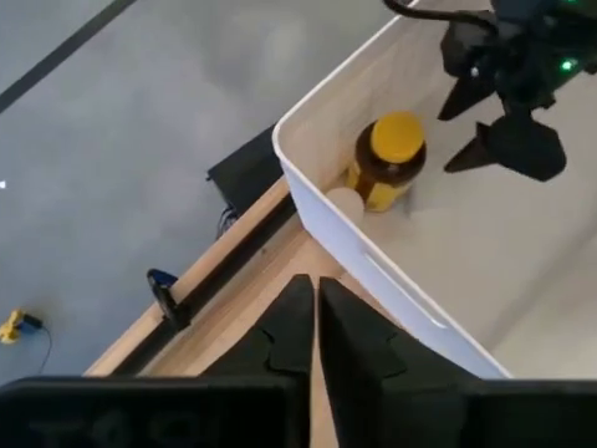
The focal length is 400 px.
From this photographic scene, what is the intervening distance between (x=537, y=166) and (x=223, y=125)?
1.25 m

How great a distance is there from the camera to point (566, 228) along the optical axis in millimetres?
491

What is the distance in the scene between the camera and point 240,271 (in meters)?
0.49

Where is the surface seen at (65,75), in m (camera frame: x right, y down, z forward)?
(-0.909, -0.579, 1.527)

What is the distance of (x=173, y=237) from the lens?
135.5 centimetres

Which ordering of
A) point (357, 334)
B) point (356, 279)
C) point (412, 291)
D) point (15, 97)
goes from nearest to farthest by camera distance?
point (357, 334) → point (412, 291) → point (356, 279) → point (15, 97)

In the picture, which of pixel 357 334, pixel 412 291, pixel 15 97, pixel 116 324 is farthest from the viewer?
pixel 15 97

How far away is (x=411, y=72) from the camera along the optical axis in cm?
44.3

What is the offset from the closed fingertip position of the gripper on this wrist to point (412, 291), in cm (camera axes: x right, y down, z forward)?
(7.3, 2.7, 17.3)

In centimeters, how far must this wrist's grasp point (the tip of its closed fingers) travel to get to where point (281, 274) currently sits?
38.2

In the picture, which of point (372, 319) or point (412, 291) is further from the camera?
point (412, 291)

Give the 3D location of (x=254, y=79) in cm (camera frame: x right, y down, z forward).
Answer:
(-16.6, -54.2, 150.4)

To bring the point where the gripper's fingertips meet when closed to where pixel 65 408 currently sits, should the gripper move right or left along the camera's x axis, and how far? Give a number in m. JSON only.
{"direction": "left", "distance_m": 0.026}

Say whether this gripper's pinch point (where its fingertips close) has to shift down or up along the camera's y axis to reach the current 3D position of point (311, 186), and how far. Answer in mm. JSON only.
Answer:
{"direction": "up", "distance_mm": 46}

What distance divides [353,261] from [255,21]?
4.820ft

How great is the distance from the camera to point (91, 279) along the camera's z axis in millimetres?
1323

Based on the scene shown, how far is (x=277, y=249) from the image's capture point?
49.6 centimetres

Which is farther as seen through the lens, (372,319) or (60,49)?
(60,49)

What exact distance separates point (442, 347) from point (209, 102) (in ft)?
4.40

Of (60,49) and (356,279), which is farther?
(60,49)

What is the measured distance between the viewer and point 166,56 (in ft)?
5.04

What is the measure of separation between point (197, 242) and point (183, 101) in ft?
1.78

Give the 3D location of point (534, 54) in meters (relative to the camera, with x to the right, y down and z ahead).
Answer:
(0.185, -0.133, 0.322)

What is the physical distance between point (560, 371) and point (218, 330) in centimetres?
39.0

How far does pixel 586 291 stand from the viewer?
0.48 metres

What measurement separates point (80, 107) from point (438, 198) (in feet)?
4.80

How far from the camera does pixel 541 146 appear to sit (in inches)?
13.10
